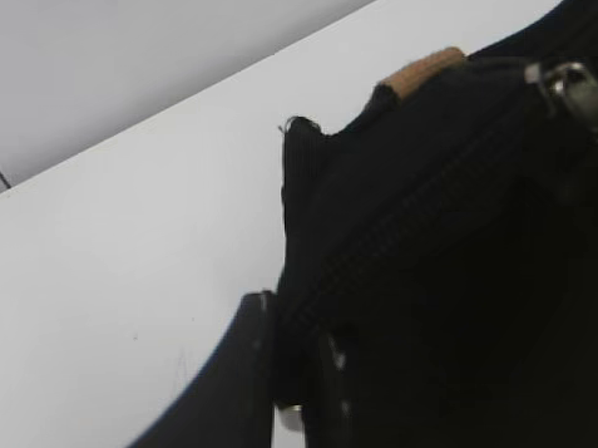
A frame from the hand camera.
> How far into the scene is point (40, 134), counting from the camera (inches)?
17.4 inches
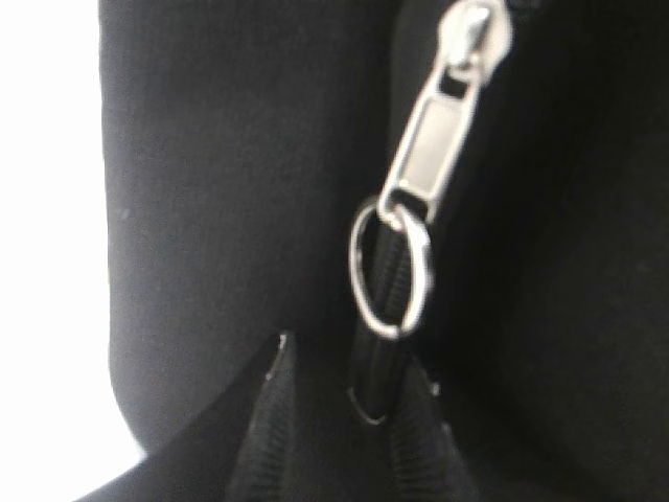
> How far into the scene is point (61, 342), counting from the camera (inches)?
6.8 inches
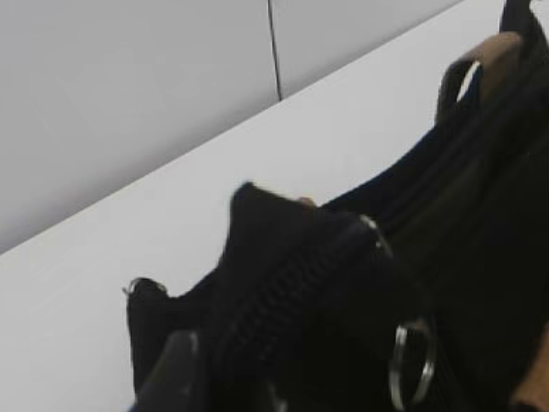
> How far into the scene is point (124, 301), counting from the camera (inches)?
16.6 inches
